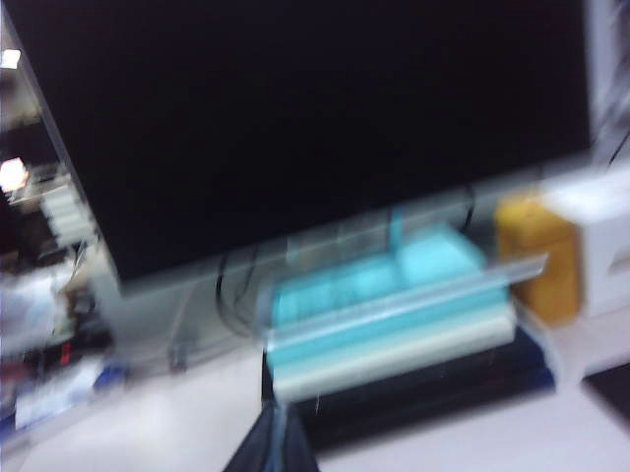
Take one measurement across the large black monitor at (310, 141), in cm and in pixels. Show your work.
Real size ≈ 54.7 cm
Edges: (64, 141), (590, 141)
Apparent size = 590 − 64 = 526 px
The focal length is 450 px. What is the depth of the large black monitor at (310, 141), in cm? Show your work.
Depth = focal length × real size / apparent size = 450 × 54.7 / 526 = 46.8 cm
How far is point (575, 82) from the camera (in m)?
0.47
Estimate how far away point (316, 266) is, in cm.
62.9
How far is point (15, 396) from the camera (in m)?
0.66
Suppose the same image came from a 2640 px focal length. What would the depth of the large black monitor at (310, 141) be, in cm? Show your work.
Depth = focal length × real size / apparent size = 2640 × 54.7 / 526 = 274.5 cm
